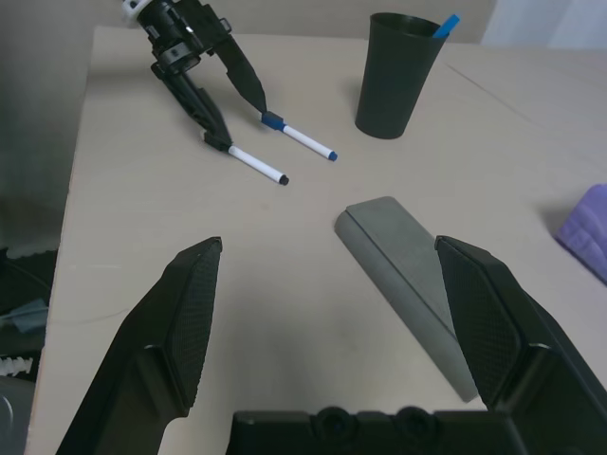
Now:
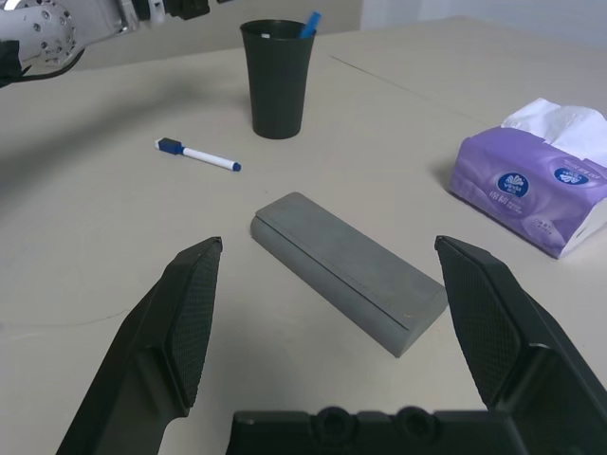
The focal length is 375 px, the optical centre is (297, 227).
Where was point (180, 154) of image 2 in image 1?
[280, 130]
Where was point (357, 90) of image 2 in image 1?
[470, 106]
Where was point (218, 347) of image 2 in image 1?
[281, 332]
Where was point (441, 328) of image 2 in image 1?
hidden
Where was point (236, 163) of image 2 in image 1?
[333, 152]
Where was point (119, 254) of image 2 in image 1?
[204, 214]
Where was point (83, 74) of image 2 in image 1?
hidden
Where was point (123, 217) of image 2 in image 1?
[215, 179]
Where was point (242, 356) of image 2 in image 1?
[303, 349]
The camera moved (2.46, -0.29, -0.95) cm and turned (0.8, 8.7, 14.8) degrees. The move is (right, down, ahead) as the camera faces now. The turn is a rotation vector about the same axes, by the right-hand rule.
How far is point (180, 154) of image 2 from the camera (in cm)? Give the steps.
Match in image 1: (280, 130)
Lens distortion: small
With the camera's turn undone = (280, 130) rotated by (-0.8, -8.7, -14.8) degrees = (199, 148)
Disparity in x = 199 - 180 = 19 px
Pixels from centre = 199 - 297 = -98 px
Depth = (focal length * move right - pixels from centre * move ahead) / disparity = (375 * 2.46 - (-98) * (-0.95)) / 19 = (922.5 - 93.1) / 19 = 829.4 / 19 = 43.7 cm
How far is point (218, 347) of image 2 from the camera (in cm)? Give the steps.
Match in image 1: (281, 332)
Lens distortion: small
With the camera's turn undone = (281, 332) rotated by (-0.8, -8.7, -14.8) degrees = (252, 347)
Disparity in x = 252 - 218 = 34 px
Pixels from centre = 252 - 297 = -45 px
Depth = (focal length * move right - pixels from centre * move ahead) / disparity = (375 * 2.46 - (-45) * (-0.95)) / 34 = (922.5 - 42.75) / 34 = 879.75 / 34 = 25.9 cm
